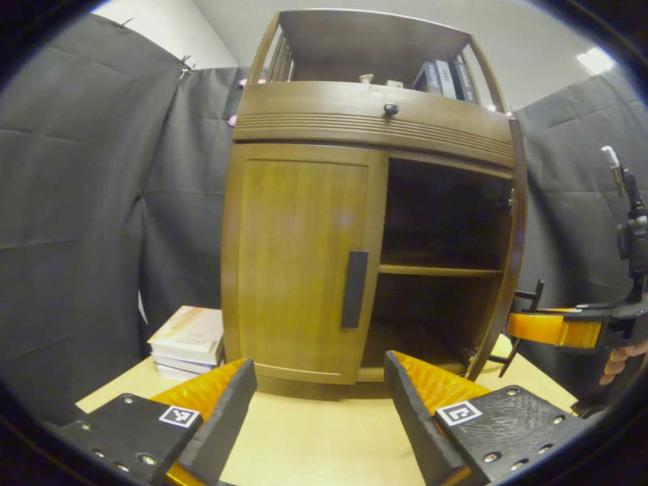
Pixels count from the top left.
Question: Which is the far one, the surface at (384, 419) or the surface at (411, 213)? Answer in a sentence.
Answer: The more distant is the surface at (411, 213).

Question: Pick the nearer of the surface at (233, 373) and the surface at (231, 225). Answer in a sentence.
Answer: That's the surface at (233, 373).

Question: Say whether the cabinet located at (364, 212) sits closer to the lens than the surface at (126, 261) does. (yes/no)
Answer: Yes

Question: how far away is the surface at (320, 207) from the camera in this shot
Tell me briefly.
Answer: 41.6 centimeters, roughly.

